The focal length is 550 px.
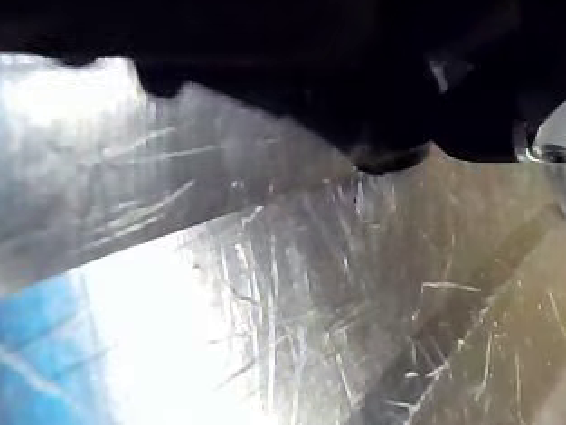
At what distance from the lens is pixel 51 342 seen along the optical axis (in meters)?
0.078

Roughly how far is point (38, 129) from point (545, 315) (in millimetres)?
149

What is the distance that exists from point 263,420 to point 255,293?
0.069ft

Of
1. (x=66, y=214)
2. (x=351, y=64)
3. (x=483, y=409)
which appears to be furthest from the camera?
(x=483, y=409)

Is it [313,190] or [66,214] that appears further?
[313,190]

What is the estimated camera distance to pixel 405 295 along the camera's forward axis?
0.394ft

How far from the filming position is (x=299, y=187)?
0.100 meters

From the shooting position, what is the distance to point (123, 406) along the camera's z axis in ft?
0.278

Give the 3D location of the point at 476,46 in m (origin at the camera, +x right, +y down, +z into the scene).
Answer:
(0.032, -0.028, 0.087)

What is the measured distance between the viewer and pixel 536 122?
0.089 metres

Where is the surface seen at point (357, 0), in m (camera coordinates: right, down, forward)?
(0.013, -0.037, 0.092)

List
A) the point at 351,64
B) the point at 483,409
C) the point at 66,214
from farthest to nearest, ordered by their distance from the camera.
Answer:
the point at 483,409 > the point at 351,64 > the point at 66,214

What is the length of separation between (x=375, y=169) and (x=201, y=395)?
0.055 metres

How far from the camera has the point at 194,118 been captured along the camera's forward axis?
87 millimetres

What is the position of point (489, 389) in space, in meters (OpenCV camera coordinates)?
(0.053, 0.046, 0.143)

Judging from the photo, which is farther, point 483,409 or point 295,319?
point 483,409

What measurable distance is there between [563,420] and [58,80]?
165 mm

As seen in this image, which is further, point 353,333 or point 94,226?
point 353,333

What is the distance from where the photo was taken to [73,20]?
0.075m

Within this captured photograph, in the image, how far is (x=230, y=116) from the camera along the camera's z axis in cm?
9.1

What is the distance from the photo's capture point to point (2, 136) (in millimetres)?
70

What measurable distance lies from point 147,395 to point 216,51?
5.4 cm

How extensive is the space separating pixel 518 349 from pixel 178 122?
11.9 centimetres
